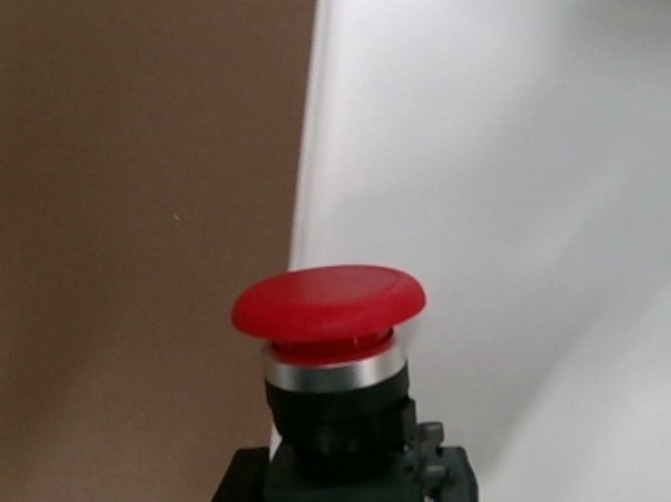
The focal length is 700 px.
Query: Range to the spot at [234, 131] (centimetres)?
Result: 32.8 cm
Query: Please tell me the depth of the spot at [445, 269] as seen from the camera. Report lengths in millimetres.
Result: 205 mm
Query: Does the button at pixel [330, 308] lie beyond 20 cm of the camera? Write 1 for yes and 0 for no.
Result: 0
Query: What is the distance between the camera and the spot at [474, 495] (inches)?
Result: 5.4 in
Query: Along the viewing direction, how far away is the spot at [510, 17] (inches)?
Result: 7.4 in
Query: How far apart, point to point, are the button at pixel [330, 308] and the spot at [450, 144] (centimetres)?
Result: 7.5 cm
